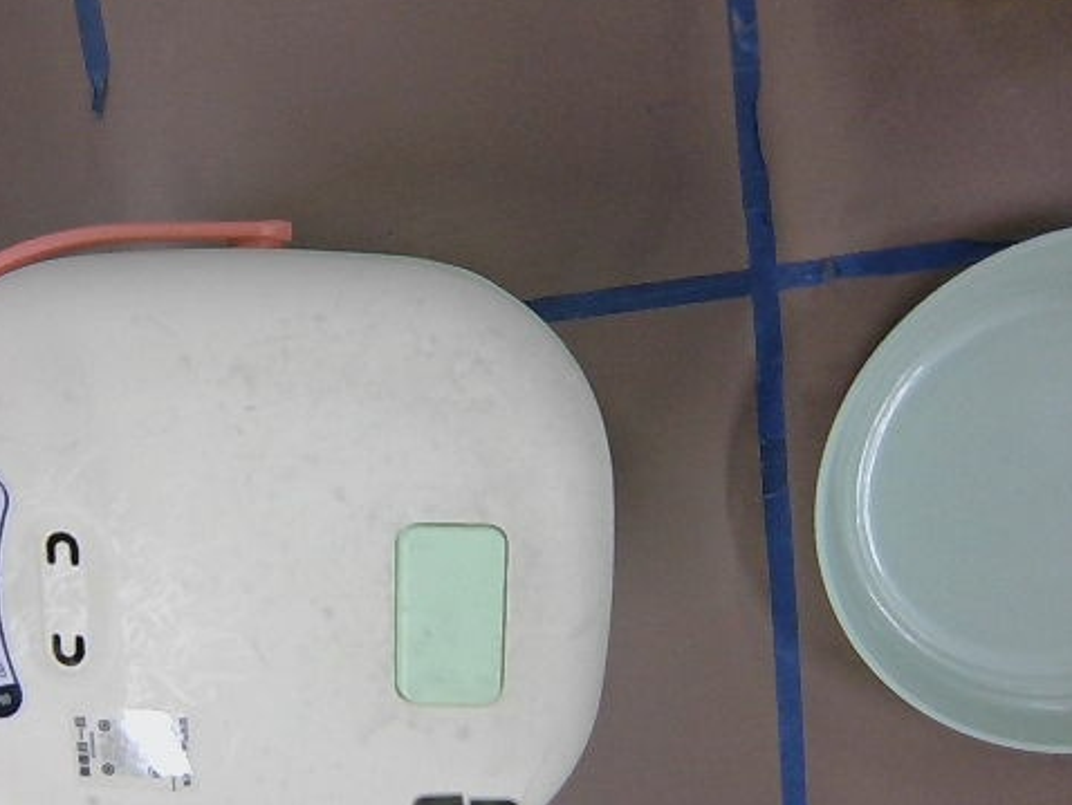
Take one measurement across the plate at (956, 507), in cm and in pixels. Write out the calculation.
True span ~ 17.5 cm
Opposite edges: (957, 279), (957, 727)
Apparent span = 727 - 279 = 448 px
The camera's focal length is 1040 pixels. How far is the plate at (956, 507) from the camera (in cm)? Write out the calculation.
Distance from the camera = focal length * true span / apparent span = 1040 * 17.5 / 448 = 40.6 cm
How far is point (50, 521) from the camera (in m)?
0.253
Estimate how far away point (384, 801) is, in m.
0.261
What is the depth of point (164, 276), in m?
0.248
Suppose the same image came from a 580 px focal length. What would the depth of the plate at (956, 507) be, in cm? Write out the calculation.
Distance from the camera = focal length * true span / apparent span = 580 * 17.5 / 448 = 22.7 cm
